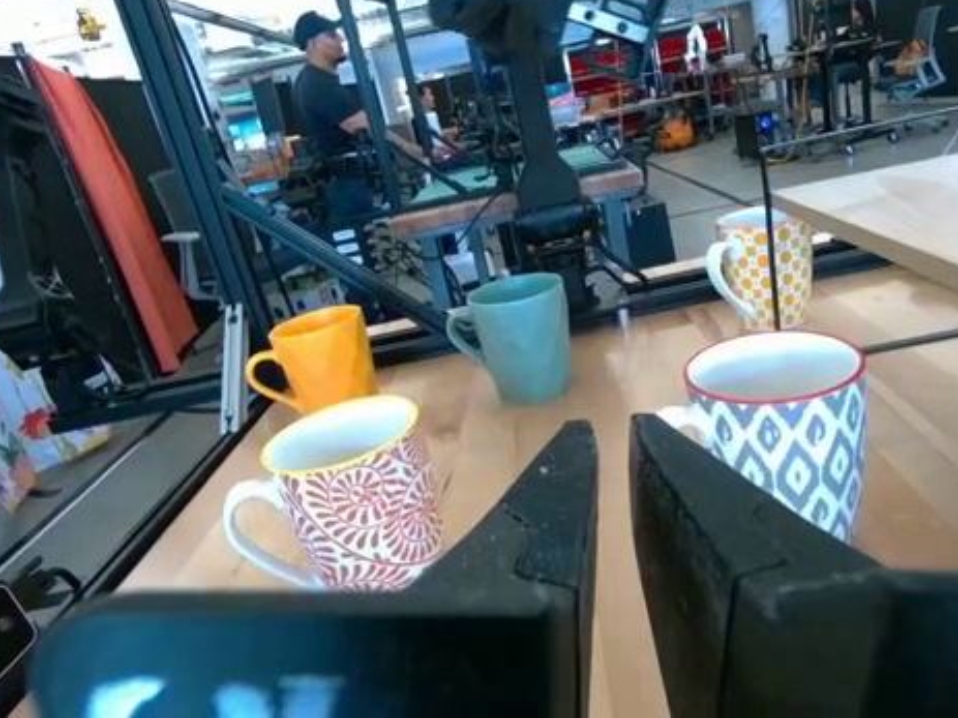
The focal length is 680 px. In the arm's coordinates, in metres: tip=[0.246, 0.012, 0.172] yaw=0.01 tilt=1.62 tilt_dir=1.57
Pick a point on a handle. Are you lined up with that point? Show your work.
Handle: at (255, 489)
Spot straight below the gripper: below the picture
Offset right in the picture ≈ -0.175 m
Offset up in the picture ≈ 0.205 m
Picture right, in the arm's axes = (cos(yaw), sin(yaw)) = (cos(0.01), sin(0.01)) = (1.000, 0.010)
Picture up, in the arm's axes = (-sin(yaw), cos(yaw)) = (-0.010, 1.000)
Move = offset right × picture right + offset up × picture up = -0.175 × (1.000, 0.010) + 0.205 × (-0.010, 1.000) = (-0.177, 0.203) m
Goal = tip + move = (0.246, 0.012) + (-0.177, 0.203) = (0.069, 0.215) m
Length of the move = √((-0.177)² + 0.203²) = 0.269 m
Lined up (within 0.02 m)? 0.269 ≥ 0.02, so no
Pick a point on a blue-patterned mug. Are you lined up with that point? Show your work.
Blue-patterned mug: at (756, 404)
Spot straight below the gripper: below the picture
Offset right in the picture ≈ 0.068 m
Offset up in the picture ≈ 0.168 m
Picture right, in the arm's axes = (cos(yaw), sin(yaw)) = (cos(0.01), sin(0.01)) = (1.000, 0.010)
Picture up, in the arm's axes = (-sin(yaw), cos(yaw)) = (-0.010, 1.000)
Move = offset right × picture right + offset up × picture up = 0.068 × (1.000, 0.010) + 0.168 × (-0.010, 1.000) = (0.066, 0.169) m
Goal = tip + move = (0.246, 0.012) + (0.066, 0.169) = (0.312, 0.181) m
Length of the move = √(0.066² + 0.169²) = 0.181 m
Lined up (within 0.02 m)? 0.181 ≥ 0.02, so no
